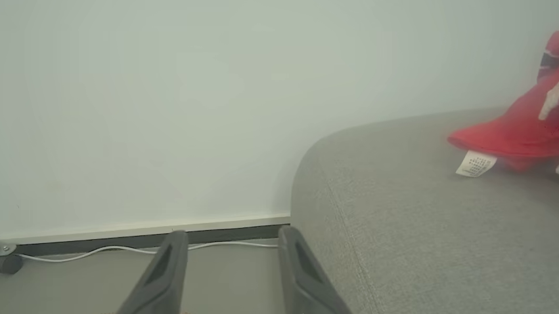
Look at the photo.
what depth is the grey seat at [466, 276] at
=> 25.2 cm
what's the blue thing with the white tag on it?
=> the thing with the white tag is actually red, and it looks like a soft fabric item.
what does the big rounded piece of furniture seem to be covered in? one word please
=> fabric
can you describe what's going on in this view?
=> the camera looks past two dark gripper fingers towards a plain pale wall, with a rounded grey piece of furniture on the right. a red item with a tag rests on top of the furniture. a thin white cable runs along the floor by the bottom of the wall.
